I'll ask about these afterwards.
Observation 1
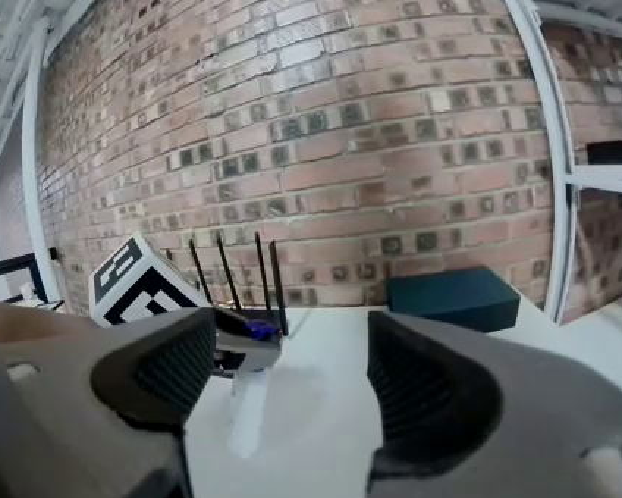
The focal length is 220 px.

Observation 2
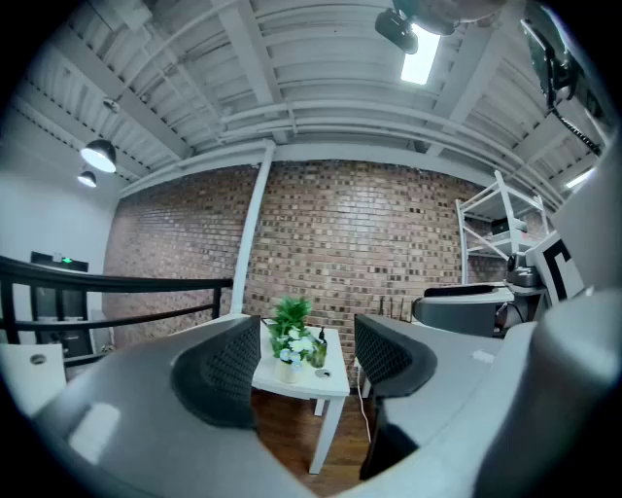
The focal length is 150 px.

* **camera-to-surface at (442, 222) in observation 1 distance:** 46.2 centimeters
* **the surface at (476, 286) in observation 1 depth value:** 40.1 centimeters
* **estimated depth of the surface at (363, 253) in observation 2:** 124.6 centimeters
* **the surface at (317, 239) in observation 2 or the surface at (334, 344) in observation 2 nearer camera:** the surface at (334, 344) in observation 2
